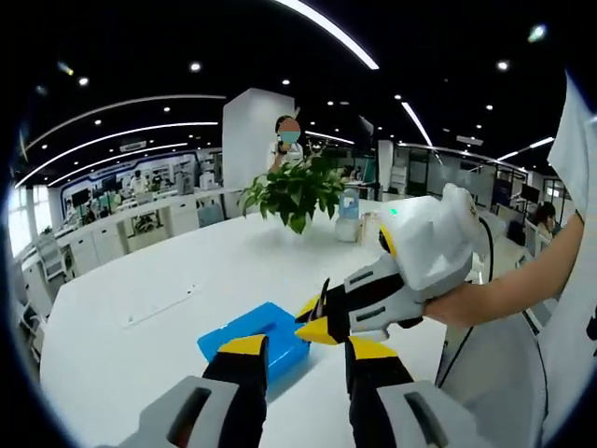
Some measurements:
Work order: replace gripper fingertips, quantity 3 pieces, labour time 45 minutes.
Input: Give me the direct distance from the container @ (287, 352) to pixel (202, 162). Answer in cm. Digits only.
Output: 579.5
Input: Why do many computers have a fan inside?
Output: The fan moves air over the parts to keep them from overheating.
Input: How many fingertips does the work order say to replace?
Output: 3 pieces
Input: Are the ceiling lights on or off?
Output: They are on.
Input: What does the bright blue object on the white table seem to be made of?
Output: It seems to be made of plastic.
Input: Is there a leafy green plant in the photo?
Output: Yes, there is.
